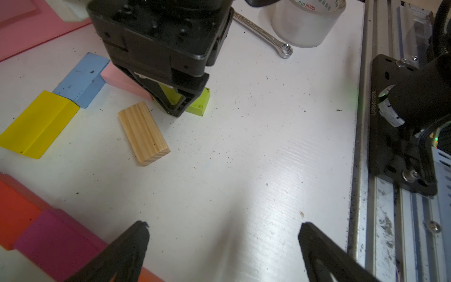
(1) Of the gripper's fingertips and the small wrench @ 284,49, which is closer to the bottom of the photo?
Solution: the gripper's fingertips
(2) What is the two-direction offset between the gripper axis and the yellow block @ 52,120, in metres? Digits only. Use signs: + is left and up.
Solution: [0.167, 0.035]
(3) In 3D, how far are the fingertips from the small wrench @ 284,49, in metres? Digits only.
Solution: 0.245
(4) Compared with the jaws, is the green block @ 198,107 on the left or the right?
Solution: left
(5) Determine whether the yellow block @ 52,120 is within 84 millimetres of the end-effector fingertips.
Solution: no
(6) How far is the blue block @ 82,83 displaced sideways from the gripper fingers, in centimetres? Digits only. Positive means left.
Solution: 15.4
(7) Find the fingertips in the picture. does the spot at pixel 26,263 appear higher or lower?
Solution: lower
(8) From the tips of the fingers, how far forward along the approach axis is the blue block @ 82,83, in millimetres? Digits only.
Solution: 115
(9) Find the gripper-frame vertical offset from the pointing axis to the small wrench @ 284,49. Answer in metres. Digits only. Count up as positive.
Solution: 0.095
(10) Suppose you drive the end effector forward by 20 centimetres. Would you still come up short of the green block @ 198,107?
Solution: no
